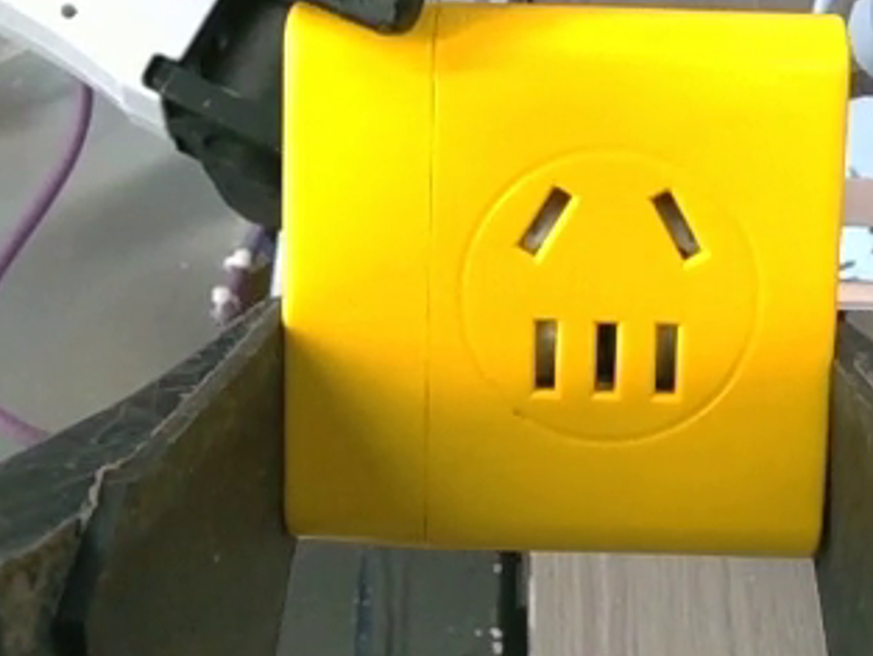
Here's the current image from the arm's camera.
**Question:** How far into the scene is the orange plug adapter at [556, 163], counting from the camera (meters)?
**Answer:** 0.124m

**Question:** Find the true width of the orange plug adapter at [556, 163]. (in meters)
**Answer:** 0.057m

